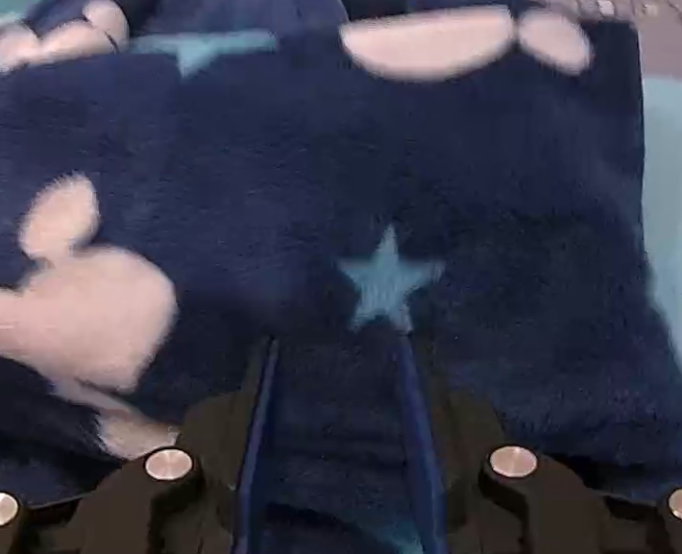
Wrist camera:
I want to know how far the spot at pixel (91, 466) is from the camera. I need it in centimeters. 14.7 centimeters.
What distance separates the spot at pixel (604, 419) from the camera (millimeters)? 120 millimeters.
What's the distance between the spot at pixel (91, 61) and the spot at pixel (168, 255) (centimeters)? 10.3 centimeters.
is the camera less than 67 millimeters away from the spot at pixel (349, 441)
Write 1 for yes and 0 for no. 0
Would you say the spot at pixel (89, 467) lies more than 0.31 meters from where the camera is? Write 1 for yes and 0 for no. 0
